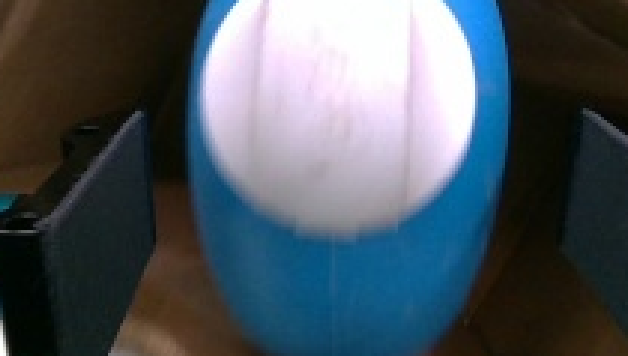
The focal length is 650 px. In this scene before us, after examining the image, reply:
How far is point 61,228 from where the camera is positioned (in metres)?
0.071

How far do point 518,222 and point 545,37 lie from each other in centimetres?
11.8

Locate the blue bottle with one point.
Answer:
[351,139]

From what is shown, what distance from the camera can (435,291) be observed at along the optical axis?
0.349 feet

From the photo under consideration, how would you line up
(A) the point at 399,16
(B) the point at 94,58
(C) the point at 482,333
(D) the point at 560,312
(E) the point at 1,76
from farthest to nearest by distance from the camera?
(C) the point at 482,333 > (D) the point at 560,312 > (B) the point at 94,58 > (E) the point at 1,76 > (A) the point at 399,16

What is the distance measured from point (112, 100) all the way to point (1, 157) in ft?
0.176

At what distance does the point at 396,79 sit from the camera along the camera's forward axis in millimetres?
72

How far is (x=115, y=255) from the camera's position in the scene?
0.090 m

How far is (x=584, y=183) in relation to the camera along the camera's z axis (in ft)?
0.336

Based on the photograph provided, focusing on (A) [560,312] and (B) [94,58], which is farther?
(A) [560,312]

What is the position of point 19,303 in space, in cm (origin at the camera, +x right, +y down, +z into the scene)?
(-3.2, 1.4, 7.1)

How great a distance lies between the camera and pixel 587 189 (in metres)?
0.101

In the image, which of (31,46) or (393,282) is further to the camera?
(31,46)

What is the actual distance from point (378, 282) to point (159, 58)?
5.80 inches

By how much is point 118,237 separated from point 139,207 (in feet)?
0.034

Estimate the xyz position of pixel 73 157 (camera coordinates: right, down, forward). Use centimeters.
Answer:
(-3.2, -0.3, 8.6)

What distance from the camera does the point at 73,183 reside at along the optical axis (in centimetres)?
7.8

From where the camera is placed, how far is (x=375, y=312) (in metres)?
0.105
